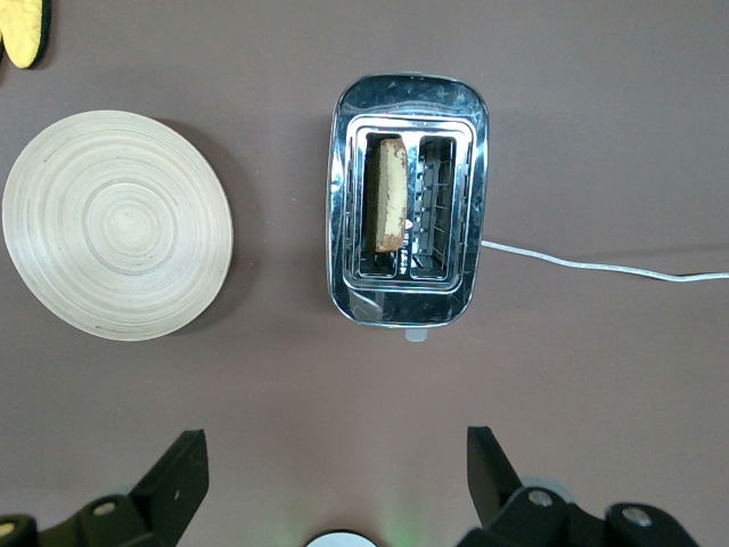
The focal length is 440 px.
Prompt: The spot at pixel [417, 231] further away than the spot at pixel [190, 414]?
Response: No

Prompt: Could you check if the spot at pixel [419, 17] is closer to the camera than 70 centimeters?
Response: Yes

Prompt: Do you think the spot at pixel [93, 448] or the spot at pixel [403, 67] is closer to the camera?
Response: The spot at pixel [403, 67]

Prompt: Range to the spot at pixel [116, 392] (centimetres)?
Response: 66.0 centimeters

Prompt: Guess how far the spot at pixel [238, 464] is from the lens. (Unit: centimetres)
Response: 68.1 centimeters

